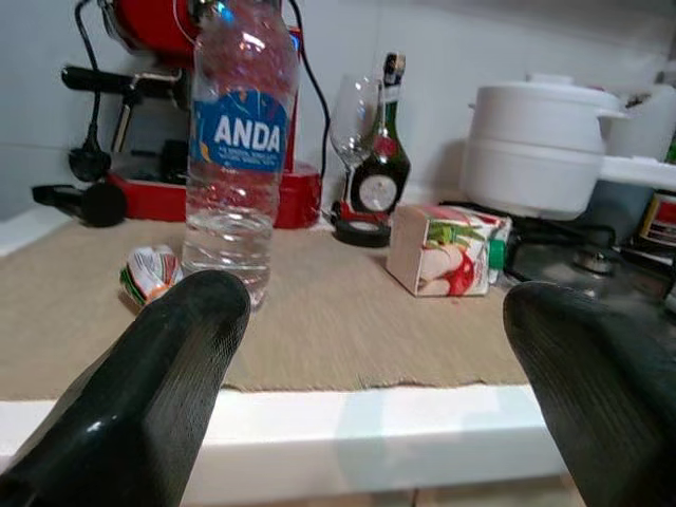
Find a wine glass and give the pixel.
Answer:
(355, 121)

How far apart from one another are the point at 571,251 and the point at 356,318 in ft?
1.04

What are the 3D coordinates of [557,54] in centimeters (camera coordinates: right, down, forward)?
(40.4, -37.4, 79.8)

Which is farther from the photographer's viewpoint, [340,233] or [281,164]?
[340,233]

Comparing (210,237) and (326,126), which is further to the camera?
(326,126)

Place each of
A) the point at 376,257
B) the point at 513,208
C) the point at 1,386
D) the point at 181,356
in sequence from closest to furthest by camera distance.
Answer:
the point at 181,356, the point at 1,386, the point at 376,257, the point at 513,208

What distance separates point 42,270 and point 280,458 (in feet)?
0.80

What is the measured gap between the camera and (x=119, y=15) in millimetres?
441

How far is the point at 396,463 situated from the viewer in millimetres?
211

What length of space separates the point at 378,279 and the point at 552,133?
340mm

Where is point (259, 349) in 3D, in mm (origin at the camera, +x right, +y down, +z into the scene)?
(-49, 57, 255)

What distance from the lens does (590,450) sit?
0.237ft

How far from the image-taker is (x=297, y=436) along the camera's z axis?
19.4 centimetres

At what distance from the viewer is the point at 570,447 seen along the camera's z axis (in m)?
0.08

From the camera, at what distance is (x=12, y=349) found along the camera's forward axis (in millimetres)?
221

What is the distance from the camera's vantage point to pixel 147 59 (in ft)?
1.61

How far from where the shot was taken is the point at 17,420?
0.578ft

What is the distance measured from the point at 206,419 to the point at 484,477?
0.20 metres
